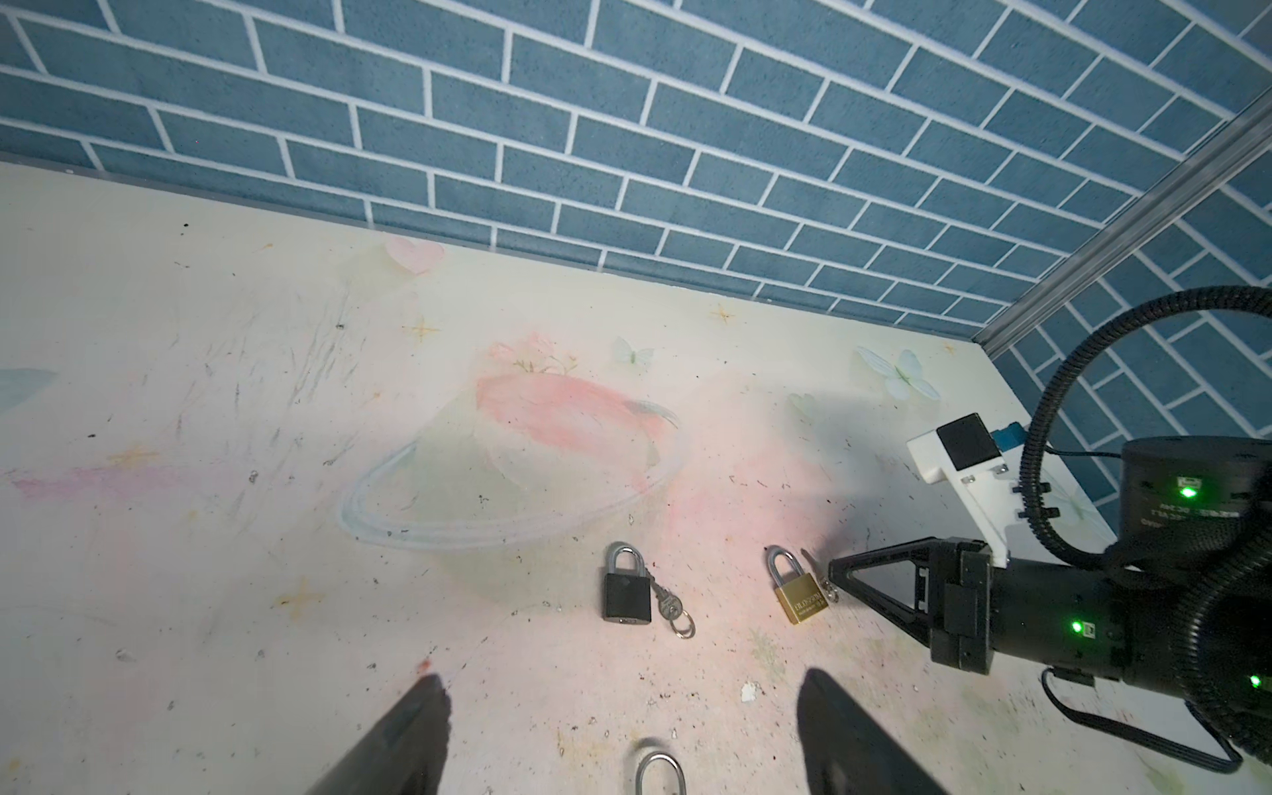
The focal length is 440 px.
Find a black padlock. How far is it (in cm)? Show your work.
Pixel: (625, 608)
Edges: (627, 544), (627, 623)
Size in the image = 623 − 544 = 79 px
Physical size ≈ 5.4 cm
Depth = focal length × physical size / size in the image = 440 × 5.4 / 79 = 30.1 cm
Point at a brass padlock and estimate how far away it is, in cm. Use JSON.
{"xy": [801, 597], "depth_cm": 34.8}
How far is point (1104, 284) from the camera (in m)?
0.60
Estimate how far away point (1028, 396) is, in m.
0.68
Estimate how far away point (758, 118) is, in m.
0.43
